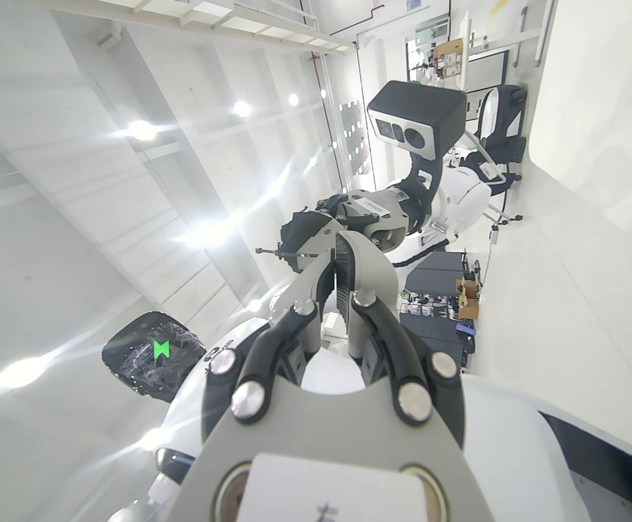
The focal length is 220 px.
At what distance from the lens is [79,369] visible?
3006 mm

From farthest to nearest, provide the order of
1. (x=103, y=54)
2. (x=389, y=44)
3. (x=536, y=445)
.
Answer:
(x=389, y=44) → (x=103, y=54) → (x=536, y=445)

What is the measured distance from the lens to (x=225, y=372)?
6.9 centimetres

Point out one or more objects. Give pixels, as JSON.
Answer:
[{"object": "thin black plastic zip tie", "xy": [275, 252]}]

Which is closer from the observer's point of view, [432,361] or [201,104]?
[432,361]

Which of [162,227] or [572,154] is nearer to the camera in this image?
[572,154]

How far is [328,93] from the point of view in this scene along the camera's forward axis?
683.0 centimetres

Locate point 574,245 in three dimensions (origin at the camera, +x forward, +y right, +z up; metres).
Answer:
(1.489, 1.622, -0.009)

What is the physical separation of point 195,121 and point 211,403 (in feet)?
18.05

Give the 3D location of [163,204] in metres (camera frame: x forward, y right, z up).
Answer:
(3.983, -3.107, 0.709)

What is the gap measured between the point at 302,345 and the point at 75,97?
5.11 metres

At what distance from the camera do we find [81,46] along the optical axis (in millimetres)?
3332

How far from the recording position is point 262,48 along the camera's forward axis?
5.12m

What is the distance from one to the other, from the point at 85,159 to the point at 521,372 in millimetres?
6115

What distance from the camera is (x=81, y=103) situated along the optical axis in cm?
309.7

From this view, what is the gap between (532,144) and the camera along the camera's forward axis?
48.4cm

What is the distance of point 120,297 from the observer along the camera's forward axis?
3.65m

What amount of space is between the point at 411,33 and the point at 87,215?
7694mm
